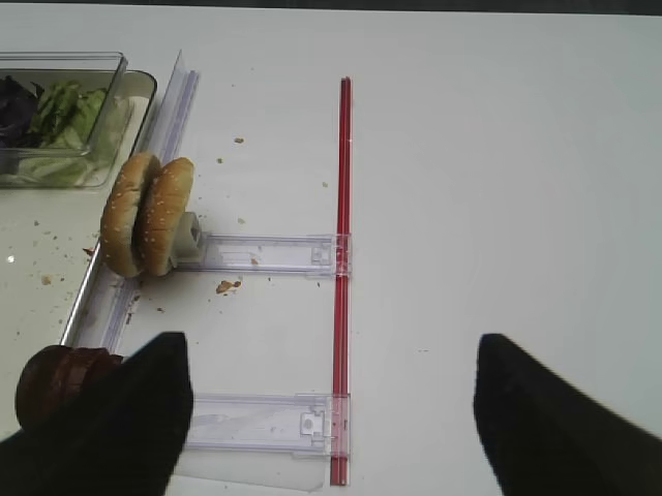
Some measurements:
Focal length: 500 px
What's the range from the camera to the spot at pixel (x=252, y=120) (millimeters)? 509 mm.
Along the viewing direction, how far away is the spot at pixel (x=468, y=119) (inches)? The spot at pixel (x=468, y=119) sits about 20.2 in away.
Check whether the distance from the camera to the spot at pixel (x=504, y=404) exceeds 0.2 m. No.
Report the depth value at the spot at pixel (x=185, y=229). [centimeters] Roughly 36.8 cm.
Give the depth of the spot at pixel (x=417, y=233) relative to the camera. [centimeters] Looks like 42.6 cm.
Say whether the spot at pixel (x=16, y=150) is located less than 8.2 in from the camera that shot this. No.
